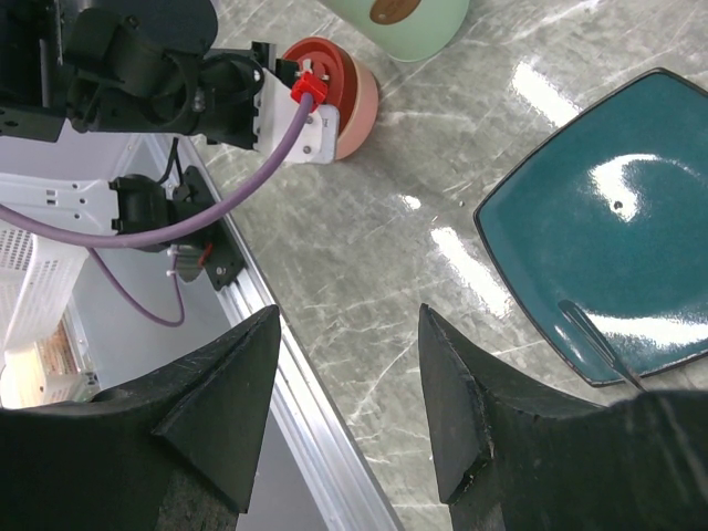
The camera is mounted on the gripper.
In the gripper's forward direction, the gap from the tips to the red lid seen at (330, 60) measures 35.2 centimeters.
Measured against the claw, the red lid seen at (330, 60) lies left.
